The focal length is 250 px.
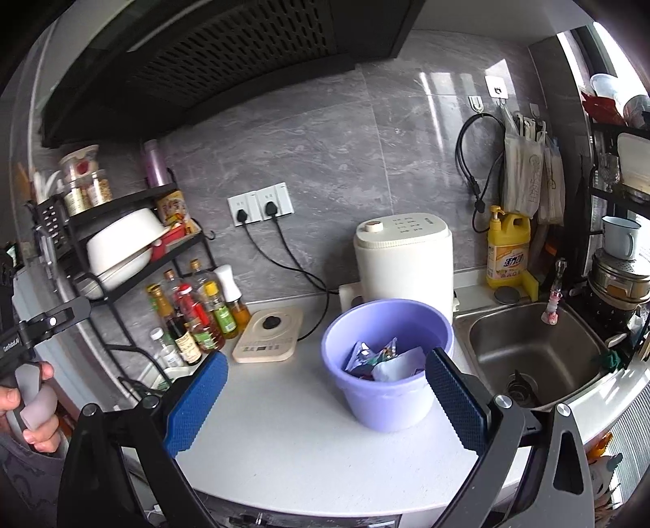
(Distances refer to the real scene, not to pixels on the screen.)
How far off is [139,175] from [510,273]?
116.4cm

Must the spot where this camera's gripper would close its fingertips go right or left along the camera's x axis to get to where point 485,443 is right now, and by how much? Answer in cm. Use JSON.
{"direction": "right", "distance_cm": 4.8}

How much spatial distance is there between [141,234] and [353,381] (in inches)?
17.87

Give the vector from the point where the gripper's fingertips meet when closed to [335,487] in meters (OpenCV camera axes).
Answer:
(0.015, 0.283, 0.151)

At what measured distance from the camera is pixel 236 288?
28.08 inches

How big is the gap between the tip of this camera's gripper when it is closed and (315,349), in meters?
0.495

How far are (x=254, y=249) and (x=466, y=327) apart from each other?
24.22 inches

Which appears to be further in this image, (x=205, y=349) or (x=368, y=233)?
(x=205, y=349)

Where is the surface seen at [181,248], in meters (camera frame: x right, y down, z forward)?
(-0.374, -0.078, 0.569)

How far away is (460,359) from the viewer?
450mm

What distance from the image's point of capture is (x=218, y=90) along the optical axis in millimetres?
443

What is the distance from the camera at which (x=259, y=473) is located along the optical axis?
31.9 centimetres

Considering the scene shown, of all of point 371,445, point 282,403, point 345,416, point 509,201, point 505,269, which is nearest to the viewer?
point 371,445

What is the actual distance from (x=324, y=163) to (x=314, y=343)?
1.515 ft

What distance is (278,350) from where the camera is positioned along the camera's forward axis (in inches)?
23.07

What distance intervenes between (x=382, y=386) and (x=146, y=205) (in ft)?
2.614

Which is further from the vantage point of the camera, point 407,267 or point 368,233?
point 368,233

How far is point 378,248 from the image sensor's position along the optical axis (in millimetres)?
440

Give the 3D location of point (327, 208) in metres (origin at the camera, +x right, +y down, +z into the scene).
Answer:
(0.005, -0.183, 0.640)

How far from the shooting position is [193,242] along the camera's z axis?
629 millimetres

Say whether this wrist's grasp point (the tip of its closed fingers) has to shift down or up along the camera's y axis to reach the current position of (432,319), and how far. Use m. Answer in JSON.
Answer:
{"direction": "down", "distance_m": 0.031}

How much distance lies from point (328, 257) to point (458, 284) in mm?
403

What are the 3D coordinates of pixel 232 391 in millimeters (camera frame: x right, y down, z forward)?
(-220, 266, 515)

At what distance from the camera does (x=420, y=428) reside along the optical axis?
1.129 ft

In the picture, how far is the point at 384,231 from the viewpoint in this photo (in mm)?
487

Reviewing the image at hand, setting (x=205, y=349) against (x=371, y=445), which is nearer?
(x=371, y=445)

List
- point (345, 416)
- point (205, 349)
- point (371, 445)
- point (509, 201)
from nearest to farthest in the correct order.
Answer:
point (371, 445), point (345, 416), point (509, 201), point (205, 349)
